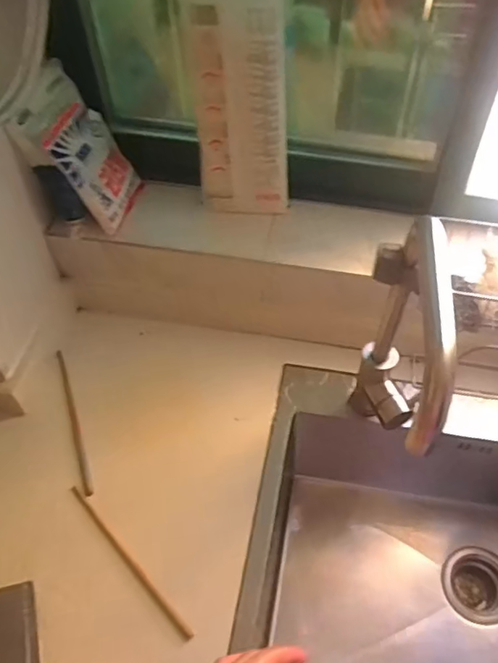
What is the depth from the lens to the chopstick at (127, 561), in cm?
63.8
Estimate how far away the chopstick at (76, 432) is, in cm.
73.7
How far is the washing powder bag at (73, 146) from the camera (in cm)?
72.4
